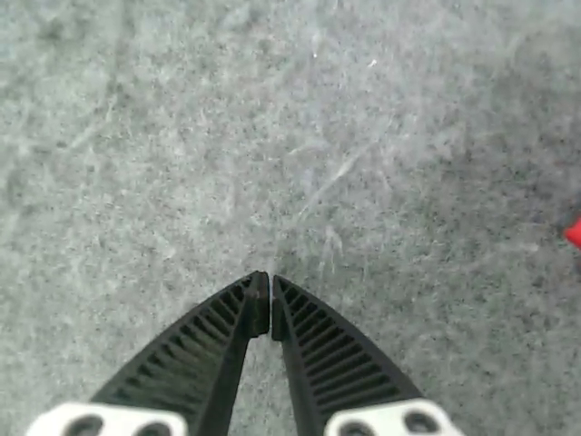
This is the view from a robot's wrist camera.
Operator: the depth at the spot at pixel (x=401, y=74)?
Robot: 14.5 centimetres.
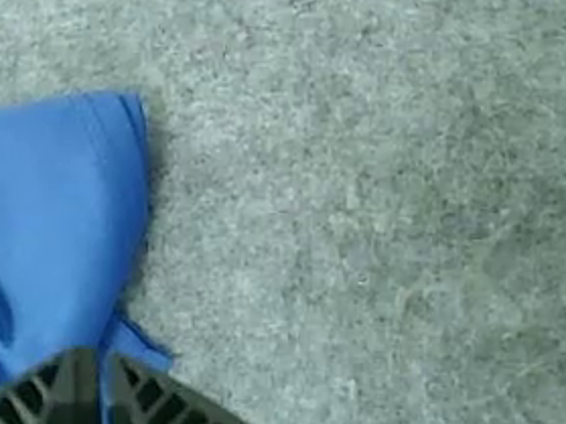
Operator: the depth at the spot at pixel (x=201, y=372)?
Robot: 32.3 centimetres.
